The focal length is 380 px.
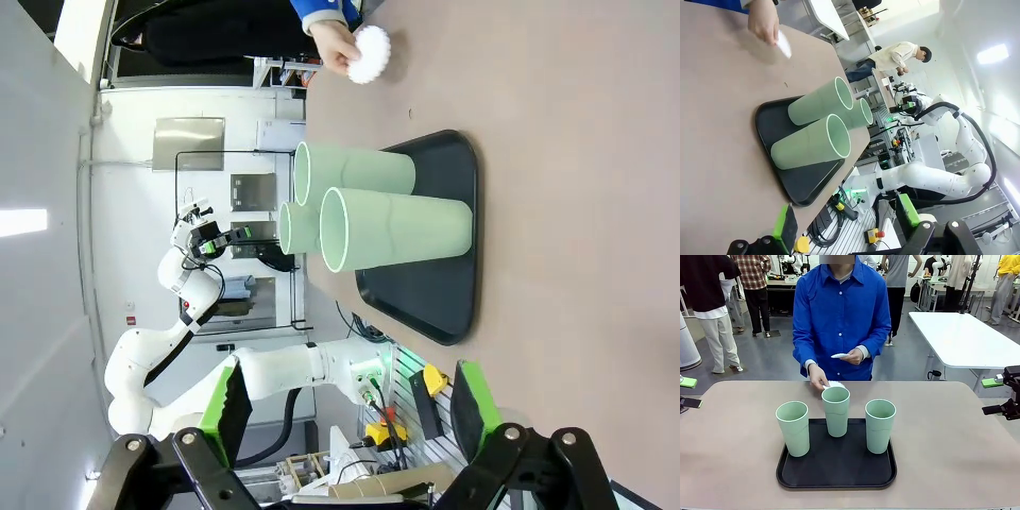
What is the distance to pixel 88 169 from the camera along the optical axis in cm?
332.1

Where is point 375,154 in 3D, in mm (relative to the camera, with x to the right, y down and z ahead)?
(42, -154, 509)

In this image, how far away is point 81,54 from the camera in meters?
2.85

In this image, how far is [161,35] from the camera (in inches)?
68.30

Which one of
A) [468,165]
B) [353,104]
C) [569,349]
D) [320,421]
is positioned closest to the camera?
[569,349]

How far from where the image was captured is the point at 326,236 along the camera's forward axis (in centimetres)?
43.0

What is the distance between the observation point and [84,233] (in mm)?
3320

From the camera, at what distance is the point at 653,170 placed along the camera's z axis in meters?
0.21

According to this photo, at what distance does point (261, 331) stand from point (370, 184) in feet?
13.24

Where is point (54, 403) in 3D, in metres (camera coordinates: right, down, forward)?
(-2.380, 1.115, 2.401)

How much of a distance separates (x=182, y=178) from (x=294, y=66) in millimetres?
1811

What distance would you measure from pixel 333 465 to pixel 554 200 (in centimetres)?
120.5

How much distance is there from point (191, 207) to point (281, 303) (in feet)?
11.76

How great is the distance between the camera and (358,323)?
40.41 inches

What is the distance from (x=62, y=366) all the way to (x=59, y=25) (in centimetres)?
346.8

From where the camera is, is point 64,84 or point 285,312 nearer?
point 64,84

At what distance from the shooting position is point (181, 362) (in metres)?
4.05

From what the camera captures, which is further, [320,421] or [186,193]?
[320,421]

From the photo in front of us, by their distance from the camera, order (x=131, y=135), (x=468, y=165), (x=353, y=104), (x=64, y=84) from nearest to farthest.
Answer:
(x=468, y=165), (x=353, y=104), (x=64, y=84), (x=131, y=135)

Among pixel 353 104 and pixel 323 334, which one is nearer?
pixel 353 104

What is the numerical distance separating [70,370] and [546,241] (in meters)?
3.79

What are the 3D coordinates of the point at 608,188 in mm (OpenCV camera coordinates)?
(213, -64, 254)

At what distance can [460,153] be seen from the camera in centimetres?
42.4
